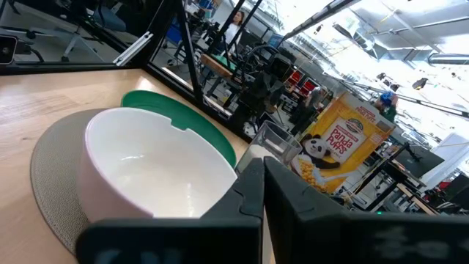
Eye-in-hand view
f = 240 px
Input: how far from the bowl at [155, 173] are the gripper tips right now
Options: 14 cm | 25 cm
Output: 25 cm
